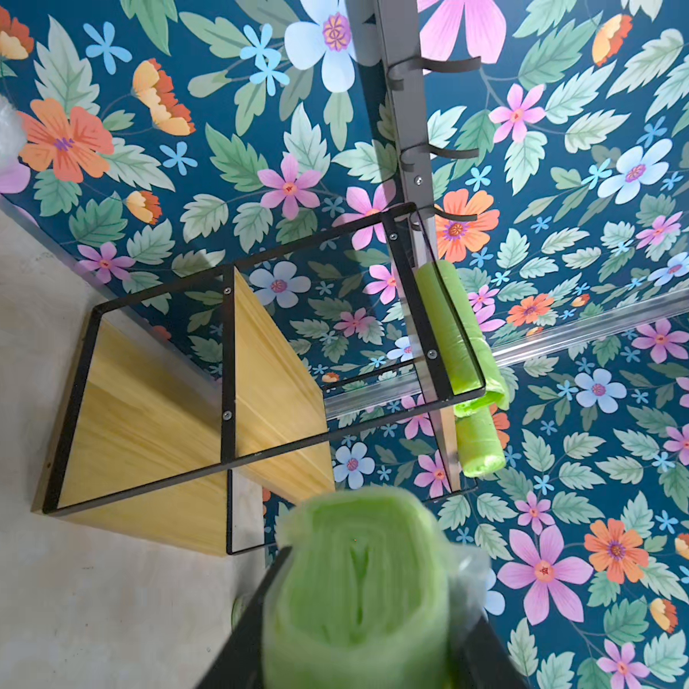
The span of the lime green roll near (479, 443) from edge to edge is 40 mm.
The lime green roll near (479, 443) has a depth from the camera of 367 mm.
